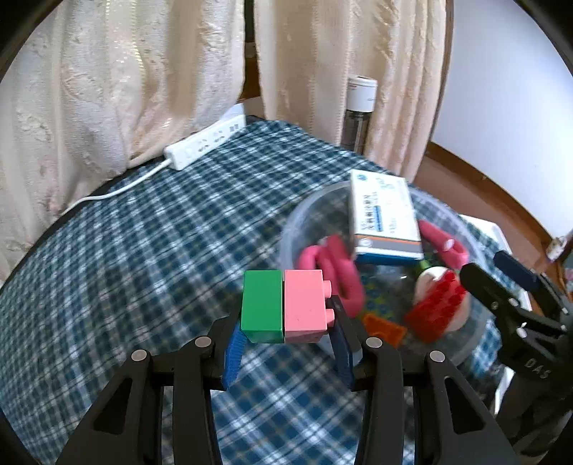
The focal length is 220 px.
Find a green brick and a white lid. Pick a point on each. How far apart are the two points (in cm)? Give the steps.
Green brick: pixel (261, 312), depth ≈ 9.5 cm
White lid: pixel (361, 96), depth ≈ 46.5 cm
Offset across the image ≈ 46.6 cm
Depth offset = 46.5 - 9.5 = 37.0 cm
Distance = √(offset across the image² + depth offset²) = √(46.6² + 37.0²) = 59.5 cm
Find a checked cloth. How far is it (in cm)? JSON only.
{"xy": [144, 267], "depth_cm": 21.3}
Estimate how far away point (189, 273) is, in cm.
20.8
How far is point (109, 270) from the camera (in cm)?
20.8
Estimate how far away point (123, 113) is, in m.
0.247
